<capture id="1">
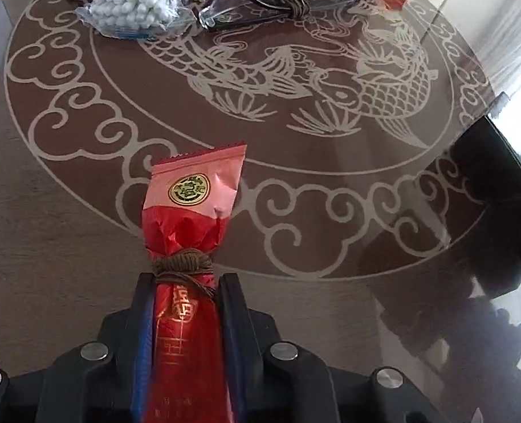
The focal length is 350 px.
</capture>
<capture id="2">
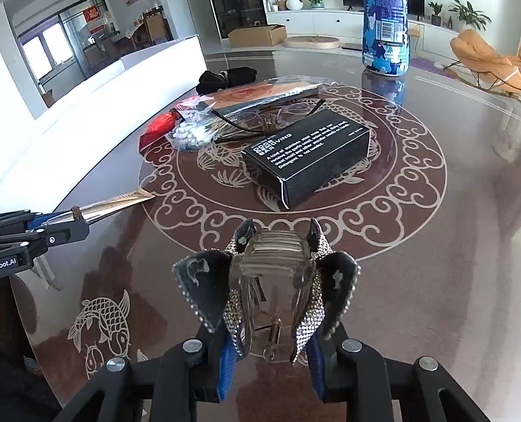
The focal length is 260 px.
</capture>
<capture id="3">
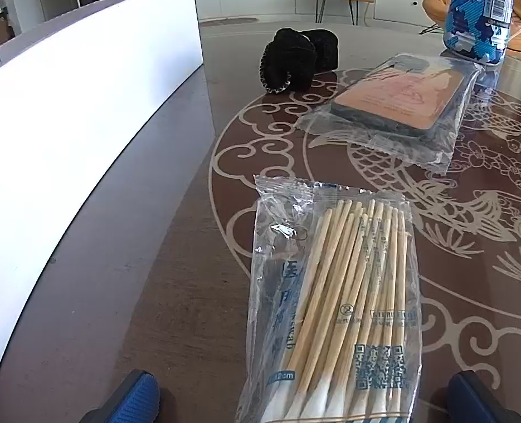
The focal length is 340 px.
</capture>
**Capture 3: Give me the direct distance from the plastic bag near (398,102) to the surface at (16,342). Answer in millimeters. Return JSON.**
{"answer_mm": 278}

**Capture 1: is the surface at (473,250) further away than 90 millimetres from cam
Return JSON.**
{"answer": true}

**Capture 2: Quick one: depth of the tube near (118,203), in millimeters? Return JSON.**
{"answer_mm": 220}

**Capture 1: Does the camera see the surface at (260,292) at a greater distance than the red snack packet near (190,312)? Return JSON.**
{"answer": true}

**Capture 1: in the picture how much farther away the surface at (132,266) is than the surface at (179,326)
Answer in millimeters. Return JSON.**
{"answer_mm": 30}

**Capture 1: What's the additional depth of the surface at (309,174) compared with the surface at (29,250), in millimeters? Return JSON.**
{"answer_mm": 42}

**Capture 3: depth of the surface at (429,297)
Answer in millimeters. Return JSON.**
{"answer_mm": 125}

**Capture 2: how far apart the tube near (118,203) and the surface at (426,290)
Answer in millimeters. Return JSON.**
{"answer_mm": 267}

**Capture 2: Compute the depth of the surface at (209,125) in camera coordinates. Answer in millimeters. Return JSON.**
{"answer_mm": 268}

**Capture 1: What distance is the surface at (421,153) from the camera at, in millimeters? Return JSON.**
{"answer_mm": 187}

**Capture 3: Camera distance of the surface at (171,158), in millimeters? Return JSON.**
{"answer_mm": 214}

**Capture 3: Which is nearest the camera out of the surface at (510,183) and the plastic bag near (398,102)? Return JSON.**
{"answer": "surface at (510,183)"}

